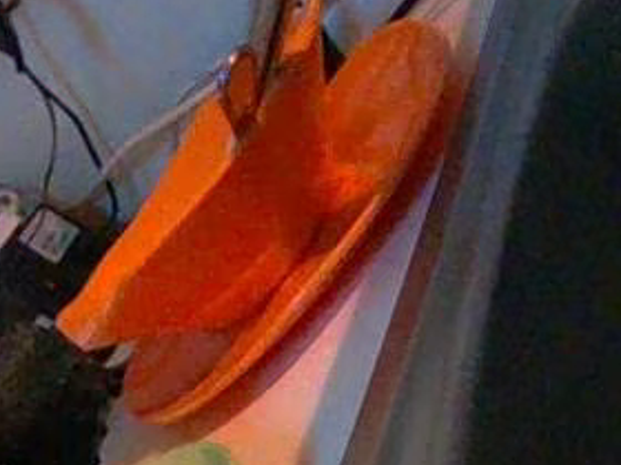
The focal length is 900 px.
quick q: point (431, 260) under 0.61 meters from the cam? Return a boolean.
true
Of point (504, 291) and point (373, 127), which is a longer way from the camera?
point (373, 127)
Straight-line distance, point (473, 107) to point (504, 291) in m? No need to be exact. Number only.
0.10
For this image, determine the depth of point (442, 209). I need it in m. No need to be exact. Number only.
0.28
